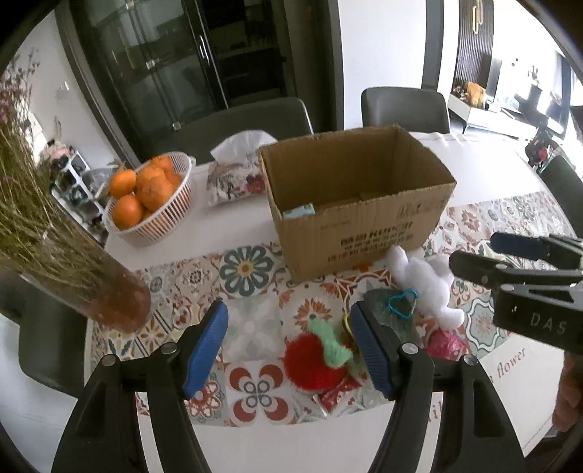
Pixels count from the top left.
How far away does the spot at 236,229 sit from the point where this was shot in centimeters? around 41.4 cm
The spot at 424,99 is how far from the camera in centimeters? around 52.4 cm
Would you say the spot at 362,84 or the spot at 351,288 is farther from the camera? the spot at 362,84
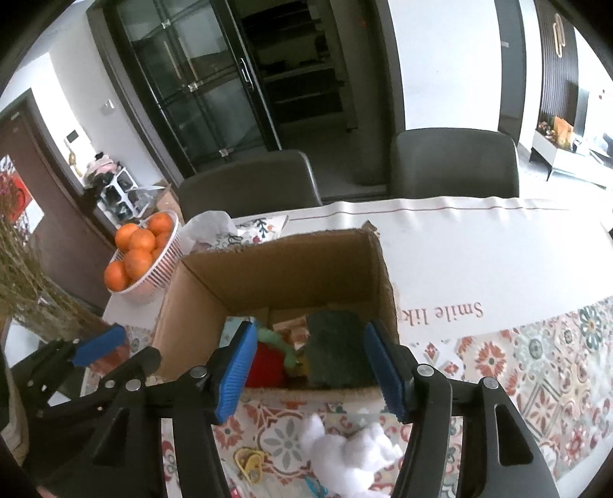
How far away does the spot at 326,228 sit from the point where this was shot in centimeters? around 44.8 cm
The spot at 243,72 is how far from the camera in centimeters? around 90.3 cm
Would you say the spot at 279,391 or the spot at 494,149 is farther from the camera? the spot at 494,149
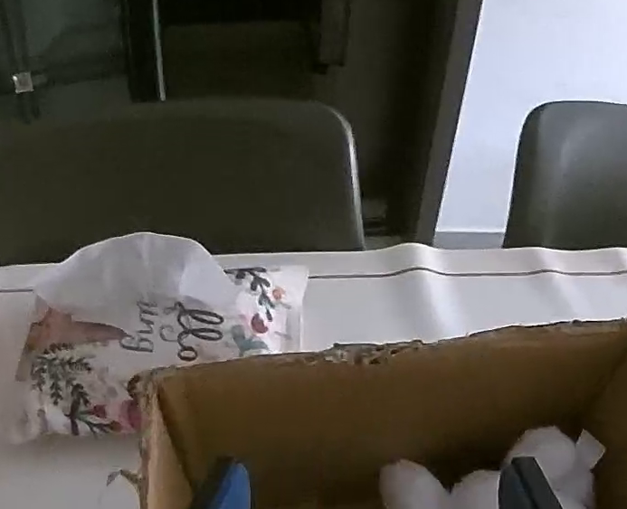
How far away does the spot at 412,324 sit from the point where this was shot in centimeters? around 43.2 cm
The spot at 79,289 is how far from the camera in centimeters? around 32.9 cm
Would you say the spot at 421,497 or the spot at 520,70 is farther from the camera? the spot at 520,70
